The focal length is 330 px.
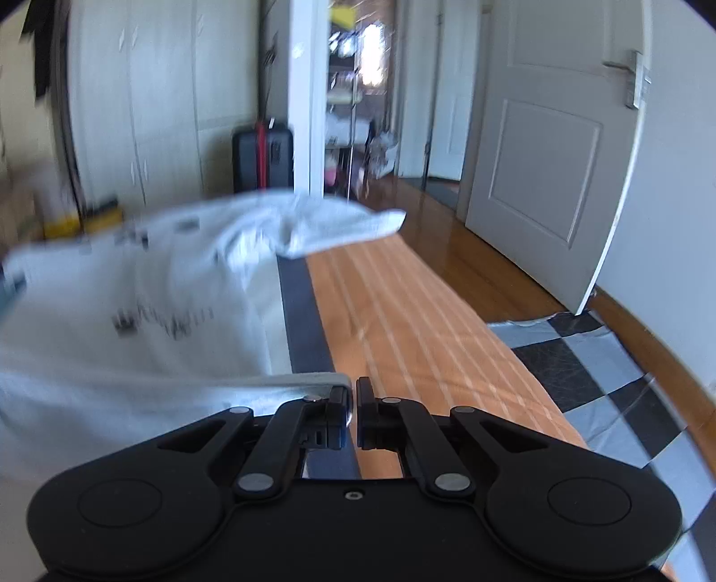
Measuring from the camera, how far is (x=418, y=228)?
5.412 feet

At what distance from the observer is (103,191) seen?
1.32 metres

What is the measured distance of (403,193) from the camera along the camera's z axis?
2110mm

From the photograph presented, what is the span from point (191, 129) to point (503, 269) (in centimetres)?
169.9

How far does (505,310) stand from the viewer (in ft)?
3.60

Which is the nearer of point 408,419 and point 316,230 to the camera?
point 408,419

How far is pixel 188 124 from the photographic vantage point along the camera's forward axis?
1412 mm

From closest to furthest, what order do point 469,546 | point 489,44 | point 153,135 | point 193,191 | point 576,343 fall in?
point 469,546 → point 576,343 → point 489,44 → point 153,135 → point 193,191

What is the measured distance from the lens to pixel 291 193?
531 mm

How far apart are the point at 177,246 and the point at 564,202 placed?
49.68 inches

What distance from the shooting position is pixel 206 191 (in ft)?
5.40

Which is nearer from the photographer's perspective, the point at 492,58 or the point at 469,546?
the point at 469,546

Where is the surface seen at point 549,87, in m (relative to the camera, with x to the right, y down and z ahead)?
(0.781, -0.886, 0.925)

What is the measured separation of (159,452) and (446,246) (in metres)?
1.54

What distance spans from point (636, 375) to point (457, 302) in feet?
3.19

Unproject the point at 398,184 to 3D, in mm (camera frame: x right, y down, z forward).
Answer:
(339, -916, 2275)

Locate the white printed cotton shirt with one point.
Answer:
(134, 314)

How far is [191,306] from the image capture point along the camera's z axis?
292 mm
